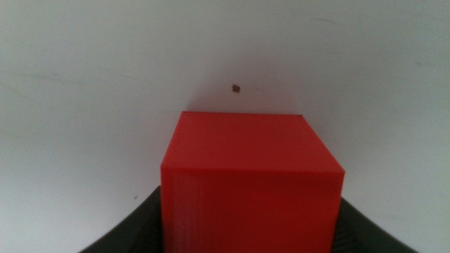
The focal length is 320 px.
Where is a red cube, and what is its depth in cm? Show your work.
Location: (251, 183)
Endpoints: (161, 182), (342, 182)
Apparent span = 342 - 161 = 181 px
Real span ≈ 4.8 cm
Distance = focal length × real span / apparent span = 320 × 4.8 / 181 = 8.5 cm
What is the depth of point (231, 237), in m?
0.087
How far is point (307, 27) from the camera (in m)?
0.119
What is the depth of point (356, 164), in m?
0.138
